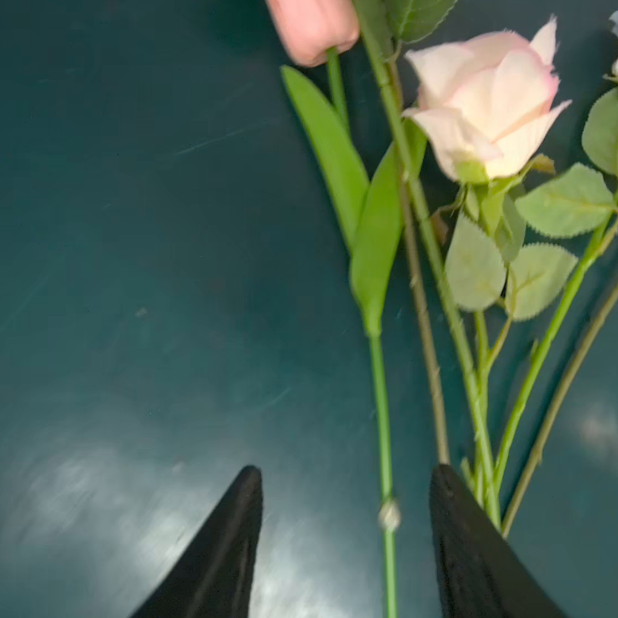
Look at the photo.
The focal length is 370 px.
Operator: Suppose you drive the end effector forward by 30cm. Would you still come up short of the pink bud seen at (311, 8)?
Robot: No
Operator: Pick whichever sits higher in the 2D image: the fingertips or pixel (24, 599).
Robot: The fingertips
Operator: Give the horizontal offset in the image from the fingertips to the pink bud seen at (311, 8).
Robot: Left: 1.3cm
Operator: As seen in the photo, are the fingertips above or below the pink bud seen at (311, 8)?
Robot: Below
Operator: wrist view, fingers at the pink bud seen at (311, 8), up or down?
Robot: Up
